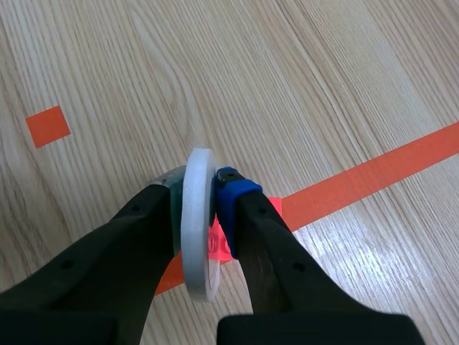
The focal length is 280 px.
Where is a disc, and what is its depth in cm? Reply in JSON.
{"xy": [201, 271], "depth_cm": 9.3}
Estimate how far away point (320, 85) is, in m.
0.201
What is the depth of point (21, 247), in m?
0.149
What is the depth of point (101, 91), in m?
0.178
